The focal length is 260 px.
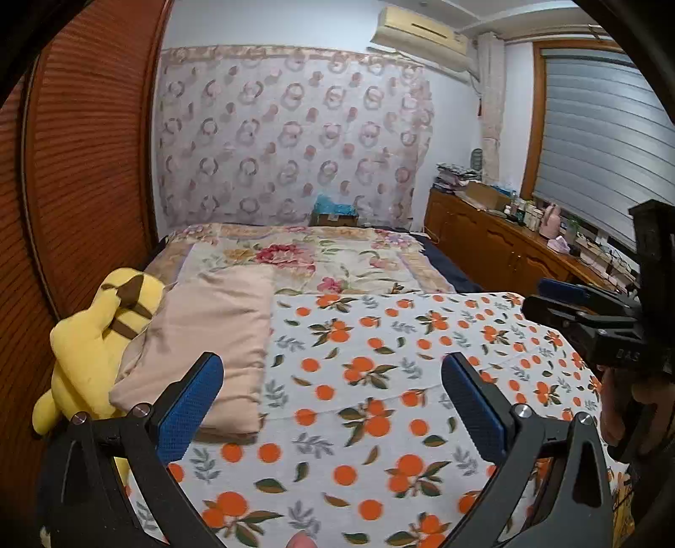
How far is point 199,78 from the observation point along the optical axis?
1235 millimetres

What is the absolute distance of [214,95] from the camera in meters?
1.34

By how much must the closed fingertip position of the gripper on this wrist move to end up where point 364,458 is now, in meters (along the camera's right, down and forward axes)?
(0.029, 0.114, 0.054)

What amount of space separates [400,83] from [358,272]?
1.63m

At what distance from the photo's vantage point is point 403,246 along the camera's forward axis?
133.3cm

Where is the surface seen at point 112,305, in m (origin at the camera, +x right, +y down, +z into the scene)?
(-0.386, 0.037, 0.339)

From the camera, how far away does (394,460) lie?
0.18 m

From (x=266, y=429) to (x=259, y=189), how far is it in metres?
1.88

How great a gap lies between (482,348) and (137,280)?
61.3 cm

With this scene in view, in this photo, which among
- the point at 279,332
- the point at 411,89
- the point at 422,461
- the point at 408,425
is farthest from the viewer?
the point at 411,89

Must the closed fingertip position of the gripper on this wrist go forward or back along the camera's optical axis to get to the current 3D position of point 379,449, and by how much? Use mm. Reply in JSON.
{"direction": "forward", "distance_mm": 63}

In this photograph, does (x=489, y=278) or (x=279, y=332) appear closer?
(x=279, y=332)

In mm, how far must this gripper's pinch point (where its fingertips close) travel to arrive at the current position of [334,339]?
181

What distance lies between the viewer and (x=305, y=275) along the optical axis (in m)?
0.95

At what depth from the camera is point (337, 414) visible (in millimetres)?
222

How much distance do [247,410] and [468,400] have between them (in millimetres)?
189

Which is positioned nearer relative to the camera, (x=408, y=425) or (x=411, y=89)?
(x=408, y=425)

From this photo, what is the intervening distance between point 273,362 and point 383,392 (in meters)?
0.12

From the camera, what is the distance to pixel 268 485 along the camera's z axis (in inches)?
6.08

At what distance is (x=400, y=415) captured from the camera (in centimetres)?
22.5

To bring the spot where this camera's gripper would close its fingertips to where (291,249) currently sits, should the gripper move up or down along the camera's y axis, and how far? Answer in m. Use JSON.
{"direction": "up", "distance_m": 0.190}

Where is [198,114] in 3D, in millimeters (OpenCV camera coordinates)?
(-946, -1206, 1392)

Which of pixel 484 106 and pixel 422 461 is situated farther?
pixel 484 106

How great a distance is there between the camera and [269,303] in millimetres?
308

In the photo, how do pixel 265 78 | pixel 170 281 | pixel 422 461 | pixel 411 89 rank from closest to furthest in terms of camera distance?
1. pixel 422 461
2. pixel 170 281
3. pixel 265 78
4. pixel 411 89

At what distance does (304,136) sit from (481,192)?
131.8 centimetres

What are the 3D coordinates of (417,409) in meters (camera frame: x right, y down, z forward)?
(0.086, 0.126, 0.231)
